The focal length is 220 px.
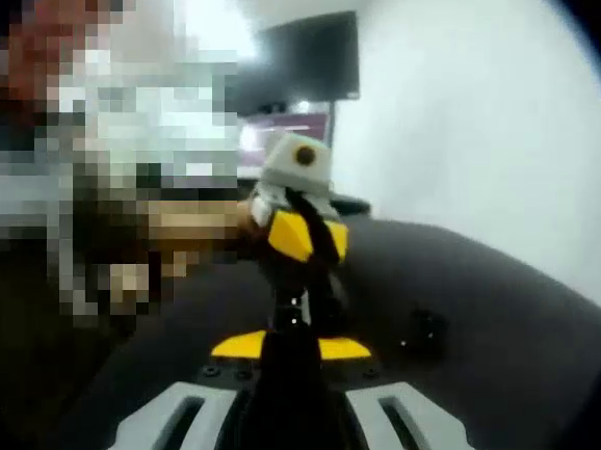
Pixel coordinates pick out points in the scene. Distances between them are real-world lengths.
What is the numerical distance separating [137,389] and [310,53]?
81.3 cm

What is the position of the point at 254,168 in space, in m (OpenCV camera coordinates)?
(-0.172, -0.212, 0.796)

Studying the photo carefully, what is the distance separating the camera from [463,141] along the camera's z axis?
540mm

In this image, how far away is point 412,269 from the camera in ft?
0.93

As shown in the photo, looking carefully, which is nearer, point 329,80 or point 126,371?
point 126,371

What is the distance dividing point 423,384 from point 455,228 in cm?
71.1

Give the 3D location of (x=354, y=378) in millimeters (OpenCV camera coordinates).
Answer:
(20, 56, 64)

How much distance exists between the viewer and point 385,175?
1.05m

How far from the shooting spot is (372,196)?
1.20 metres

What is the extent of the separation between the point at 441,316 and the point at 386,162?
3.251 feet

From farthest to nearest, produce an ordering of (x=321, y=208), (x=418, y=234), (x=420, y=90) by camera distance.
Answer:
(x=420, y=90) > (x=418, y=234) > (x=321, y=208)

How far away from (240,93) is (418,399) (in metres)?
0.97

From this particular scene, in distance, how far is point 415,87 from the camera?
0.70 m

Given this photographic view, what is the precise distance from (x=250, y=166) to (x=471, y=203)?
0.80 metres

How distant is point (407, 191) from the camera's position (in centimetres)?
89.7

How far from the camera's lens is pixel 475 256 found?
364mm

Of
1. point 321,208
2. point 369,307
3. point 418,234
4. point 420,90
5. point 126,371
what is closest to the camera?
point 126,371

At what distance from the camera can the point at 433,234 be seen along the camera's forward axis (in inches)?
21.68

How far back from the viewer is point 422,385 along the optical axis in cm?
9.1

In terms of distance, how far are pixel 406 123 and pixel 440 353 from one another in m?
0.96

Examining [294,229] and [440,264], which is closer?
[294,229]

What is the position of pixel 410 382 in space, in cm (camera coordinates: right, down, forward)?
(6.8, 9.4, 9.5)

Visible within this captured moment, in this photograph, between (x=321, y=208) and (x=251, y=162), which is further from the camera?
(x=251, y=162)
